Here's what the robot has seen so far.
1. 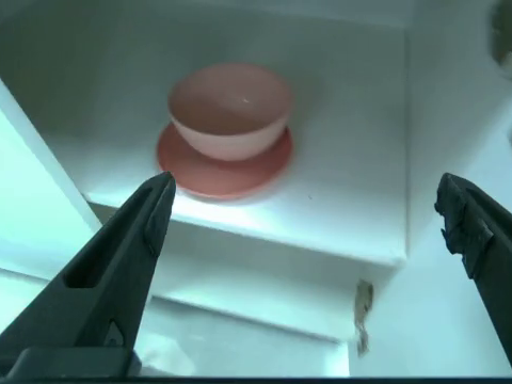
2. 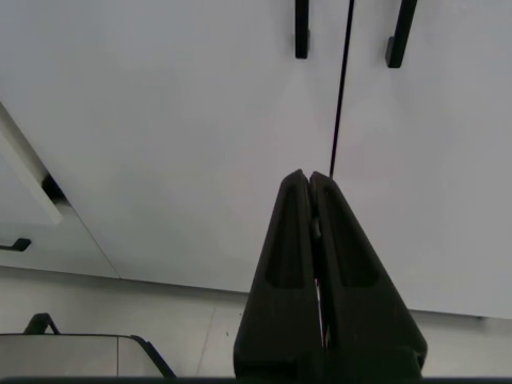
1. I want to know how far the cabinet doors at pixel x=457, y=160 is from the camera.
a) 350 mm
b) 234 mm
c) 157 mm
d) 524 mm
a
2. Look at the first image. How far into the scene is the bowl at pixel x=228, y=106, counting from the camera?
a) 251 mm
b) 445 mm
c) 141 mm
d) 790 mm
b
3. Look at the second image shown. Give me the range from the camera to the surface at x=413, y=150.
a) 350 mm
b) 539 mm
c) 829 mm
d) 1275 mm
a
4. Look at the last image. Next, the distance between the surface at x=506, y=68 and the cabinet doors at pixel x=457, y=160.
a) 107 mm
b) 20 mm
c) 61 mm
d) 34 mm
a
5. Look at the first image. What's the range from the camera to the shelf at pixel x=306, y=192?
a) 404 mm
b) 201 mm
a
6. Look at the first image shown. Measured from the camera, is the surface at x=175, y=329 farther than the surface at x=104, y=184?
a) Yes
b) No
a
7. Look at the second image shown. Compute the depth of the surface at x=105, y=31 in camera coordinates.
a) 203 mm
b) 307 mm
b
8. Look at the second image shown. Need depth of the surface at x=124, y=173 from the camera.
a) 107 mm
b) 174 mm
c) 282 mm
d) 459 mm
d
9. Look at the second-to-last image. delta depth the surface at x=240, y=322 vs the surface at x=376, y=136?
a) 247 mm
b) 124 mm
a
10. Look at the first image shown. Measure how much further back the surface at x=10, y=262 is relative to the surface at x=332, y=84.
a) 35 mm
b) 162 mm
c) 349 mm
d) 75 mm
b
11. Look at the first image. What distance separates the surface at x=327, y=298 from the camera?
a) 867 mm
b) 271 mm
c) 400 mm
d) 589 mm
d
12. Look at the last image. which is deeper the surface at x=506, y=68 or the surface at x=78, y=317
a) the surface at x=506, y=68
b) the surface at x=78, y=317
b
